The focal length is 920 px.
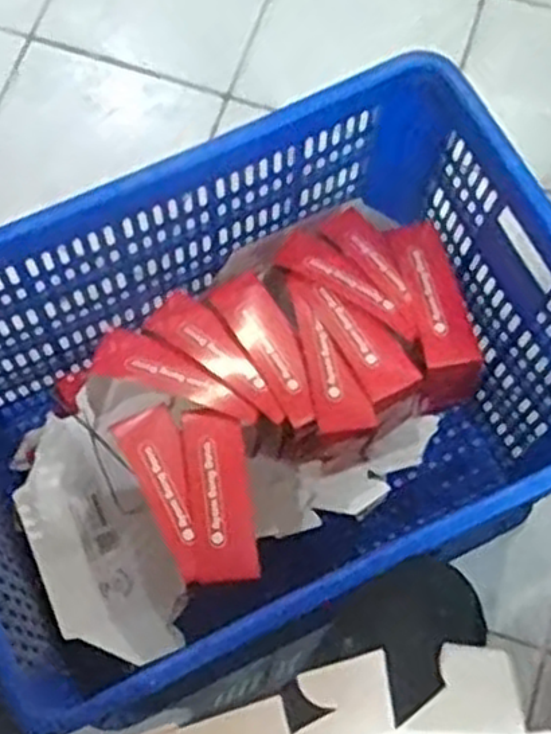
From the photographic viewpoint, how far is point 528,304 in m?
0.938

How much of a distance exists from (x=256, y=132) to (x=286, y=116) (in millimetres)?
33

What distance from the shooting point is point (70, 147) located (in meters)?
1.308

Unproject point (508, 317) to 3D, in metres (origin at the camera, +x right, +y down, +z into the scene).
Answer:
(0.240, -0.049, 0.976)

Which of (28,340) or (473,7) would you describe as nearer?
(28,340)

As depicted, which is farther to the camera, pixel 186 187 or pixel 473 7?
pixel 473 7

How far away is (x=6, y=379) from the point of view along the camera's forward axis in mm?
1038

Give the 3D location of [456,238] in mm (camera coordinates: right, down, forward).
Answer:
(189, -133, 997)

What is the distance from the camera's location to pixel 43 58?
4.419 feet

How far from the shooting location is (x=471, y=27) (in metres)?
1.415

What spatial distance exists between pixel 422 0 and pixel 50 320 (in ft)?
2.627

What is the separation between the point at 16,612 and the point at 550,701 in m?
0.620

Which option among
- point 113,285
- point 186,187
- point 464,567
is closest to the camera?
point 186,187

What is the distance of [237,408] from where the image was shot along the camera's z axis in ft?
3.045

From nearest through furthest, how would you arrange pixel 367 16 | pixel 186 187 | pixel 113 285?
1. pixel 186 187
2. pixel 113 285
3. pixel 367 16

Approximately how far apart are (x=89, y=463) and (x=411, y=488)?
0.394 meters

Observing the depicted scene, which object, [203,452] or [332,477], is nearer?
[203,452]

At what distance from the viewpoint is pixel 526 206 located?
2.898 feet

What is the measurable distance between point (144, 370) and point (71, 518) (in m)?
0.188

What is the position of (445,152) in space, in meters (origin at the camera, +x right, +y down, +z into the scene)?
(0.174, -0.219, 0.982)

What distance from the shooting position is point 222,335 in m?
0.981

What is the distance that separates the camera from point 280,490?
3.223ft

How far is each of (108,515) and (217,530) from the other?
0.552 feet
